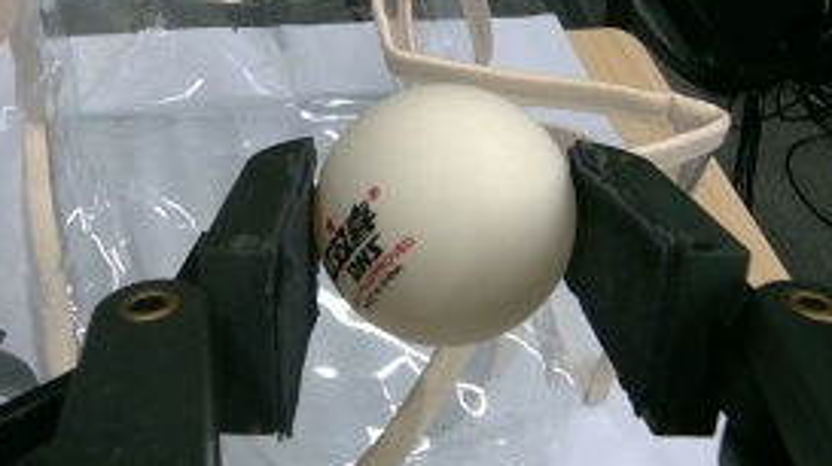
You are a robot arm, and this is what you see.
The real-world width of the white ping-pong ball at (446,214) is close to 35 millimetres.
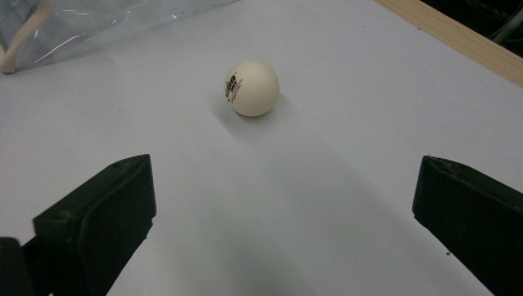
The real-world width of the white ball at (251,88) is close to 37 millimetres.
